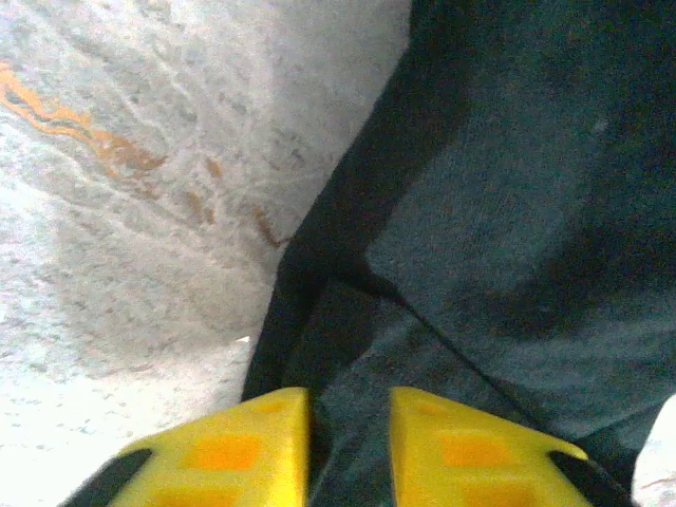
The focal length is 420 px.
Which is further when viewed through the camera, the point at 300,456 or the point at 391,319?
the point at 391,319

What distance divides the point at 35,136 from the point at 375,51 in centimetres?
7.4

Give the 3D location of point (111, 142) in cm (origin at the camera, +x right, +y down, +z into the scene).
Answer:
(-4.7, -2.3, 8.4)

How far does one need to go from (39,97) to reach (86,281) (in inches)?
1.50

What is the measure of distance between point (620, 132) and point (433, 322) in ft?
0.28

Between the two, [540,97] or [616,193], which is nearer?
[540,97]

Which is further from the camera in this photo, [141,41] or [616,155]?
[616,155]

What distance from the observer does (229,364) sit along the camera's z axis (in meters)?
0.11

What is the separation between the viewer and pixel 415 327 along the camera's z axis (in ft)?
0.42

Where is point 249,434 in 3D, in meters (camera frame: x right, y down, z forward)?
(-0.016, 0.031, 0.070)

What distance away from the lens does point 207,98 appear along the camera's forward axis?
0.09m

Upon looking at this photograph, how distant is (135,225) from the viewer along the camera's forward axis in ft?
0.30

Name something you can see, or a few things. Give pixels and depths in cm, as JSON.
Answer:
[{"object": "black cloth", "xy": [508, 211], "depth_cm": 12.6}]

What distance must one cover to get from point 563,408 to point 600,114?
0.379 ft

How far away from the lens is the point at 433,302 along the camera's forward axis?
12.8cm

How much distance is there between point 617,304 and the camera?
154 millimetres

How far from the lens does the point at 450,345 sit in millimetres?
136

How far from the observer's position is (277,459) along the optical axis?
0.205ft
